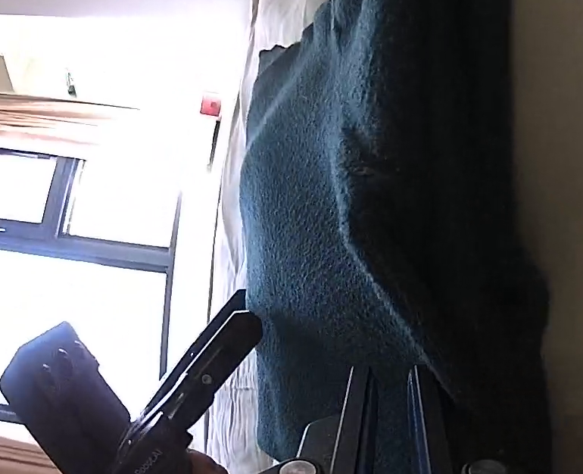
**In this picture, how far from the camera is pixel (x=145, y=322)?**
~263.8 centimetres.

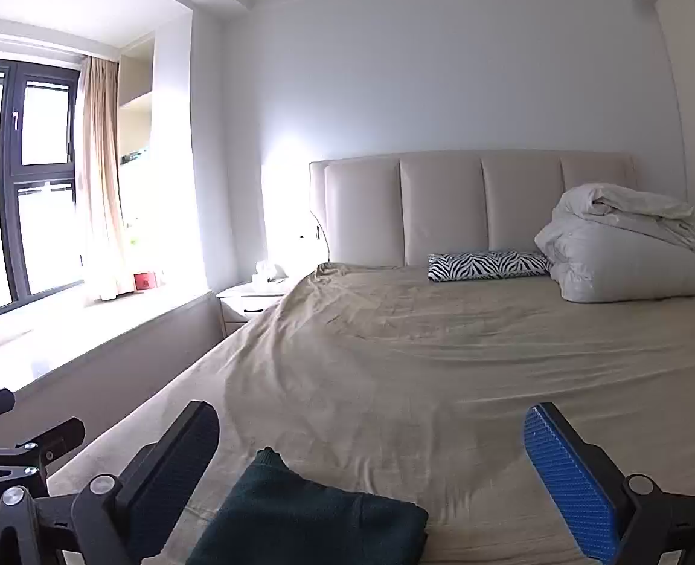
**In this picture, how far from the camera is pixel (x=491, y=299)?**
~137.9 centimetres.

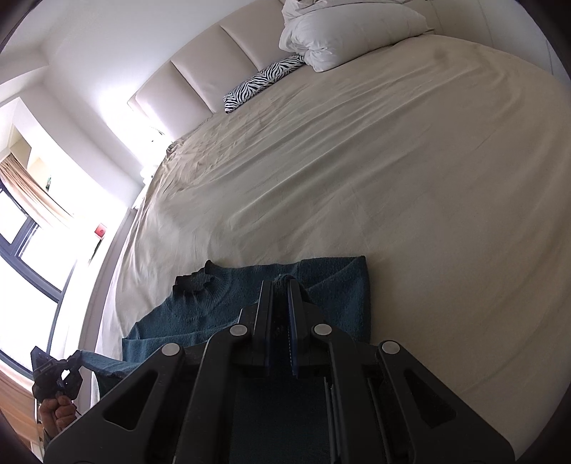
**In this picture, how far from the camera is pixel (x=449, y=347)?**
~13.3 centimetres.

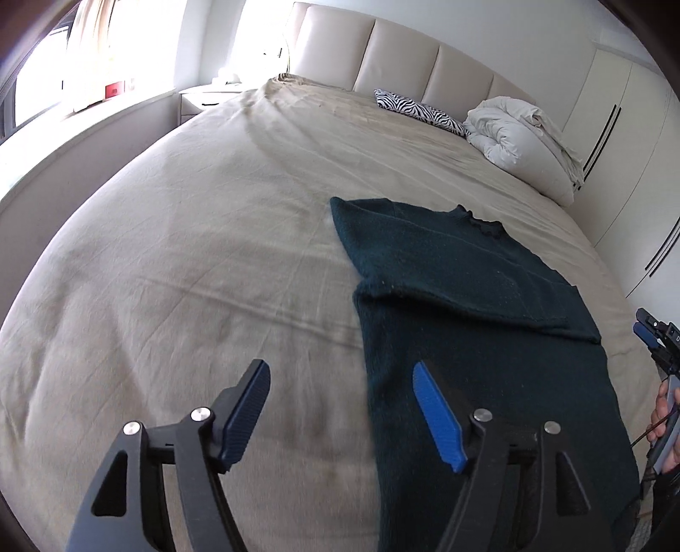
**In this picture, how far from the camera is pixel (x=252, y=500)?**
~10.6 centimetres.

